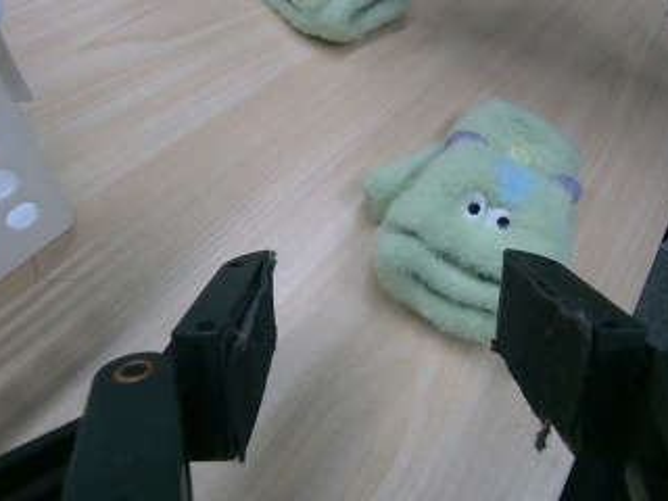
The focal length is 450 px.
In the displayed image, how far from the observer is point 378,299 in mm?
167

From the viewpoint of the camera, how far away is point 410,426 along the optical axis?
5.72 inches

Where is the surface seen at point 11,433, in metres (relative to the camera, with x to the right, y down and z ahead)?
(-0.089, 0.051, 0.129)

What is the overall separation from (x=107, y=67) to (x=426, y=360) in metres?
0.186

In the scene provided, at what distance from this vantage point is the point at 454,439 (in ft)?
0.477

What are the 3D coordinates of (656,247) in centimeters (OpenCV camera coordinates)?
(14.8, -0.1, 20.1)

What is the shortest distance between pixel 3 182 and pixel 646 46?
0.352 meters

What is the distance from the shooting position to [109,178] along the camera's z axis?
6.92 inches

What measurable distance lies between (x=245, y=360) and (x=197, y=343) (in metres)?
0.011

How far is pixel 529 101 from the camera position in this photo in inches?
9.46

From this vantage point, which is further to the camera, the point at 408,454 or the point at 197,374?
the point at 408,454

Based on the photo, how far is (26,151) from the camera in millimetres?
125

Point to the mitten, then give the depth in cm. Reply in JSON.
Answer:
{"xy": [470, 236], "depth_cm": 15.8}

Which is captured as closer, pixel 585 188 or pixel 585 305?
pixel 585 305

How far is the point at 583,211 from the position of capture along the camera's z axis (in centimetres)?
20.5

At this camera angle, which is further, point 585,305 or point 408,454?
point 408,454

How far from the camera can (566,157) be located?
19.7cm

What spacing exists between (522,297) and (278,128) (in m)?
0.145
